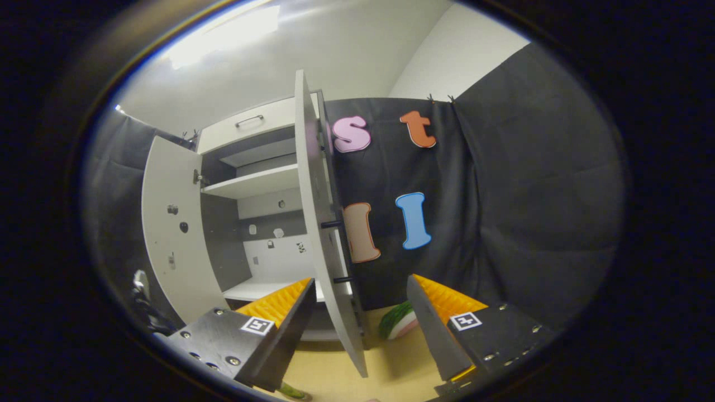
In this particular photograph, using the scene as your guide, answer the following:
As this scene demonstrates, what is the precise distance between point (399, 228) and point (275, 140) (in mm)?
711

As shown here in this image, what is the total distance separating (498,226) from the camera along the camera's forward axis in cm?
75.6

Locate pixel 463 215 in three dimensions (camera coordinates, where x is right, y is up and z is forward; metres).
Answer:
(0.593, -0.067, 0.892)

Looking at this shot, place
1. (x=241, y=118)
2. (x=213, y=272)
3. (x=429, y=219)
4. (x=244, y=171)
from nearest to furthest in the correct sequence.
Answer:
(x=213, y=272) → (x=241, y=118) → (x=244, y=171) → (x=429, y=219)

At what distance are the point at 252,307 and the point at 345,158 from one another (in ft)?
2.719

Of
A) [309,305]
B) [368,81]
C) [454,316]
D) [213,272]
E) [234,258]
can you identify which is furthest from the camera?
[368,81]

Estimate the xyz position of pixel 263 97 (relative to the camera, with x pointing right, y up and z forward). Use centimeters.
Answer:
(-109.9, 141.7, 151.6)

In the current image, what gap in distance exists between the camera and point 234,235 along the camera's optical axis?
2.218 ft

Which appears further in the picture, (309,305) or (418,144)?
(418,144)

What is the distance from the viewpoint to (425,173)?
885mm

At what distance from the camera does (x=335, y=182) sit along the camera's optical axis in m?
0.488

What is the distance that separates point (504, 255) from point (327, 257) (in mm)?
974

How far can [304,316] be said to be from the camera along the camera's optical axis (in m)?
0.102

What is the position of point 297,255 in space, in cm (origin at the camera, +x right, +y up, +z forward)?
(-27.6, -25.7, 75.1)

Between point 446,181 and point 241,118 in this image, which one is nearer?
point 241,118

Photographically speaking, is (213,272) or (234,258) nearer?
(213,272)

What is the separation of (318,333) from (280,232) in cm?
52.9

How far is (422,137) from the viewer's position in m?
0.890

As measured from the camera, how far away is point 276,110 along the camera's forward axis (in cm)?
51.2

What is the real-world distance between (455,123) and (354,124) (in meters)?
0.644

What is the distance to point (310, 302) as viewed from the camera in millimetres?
124

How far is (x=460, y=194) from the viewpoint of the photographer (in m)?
0.872

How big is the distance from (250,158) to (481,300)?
63.69 inches
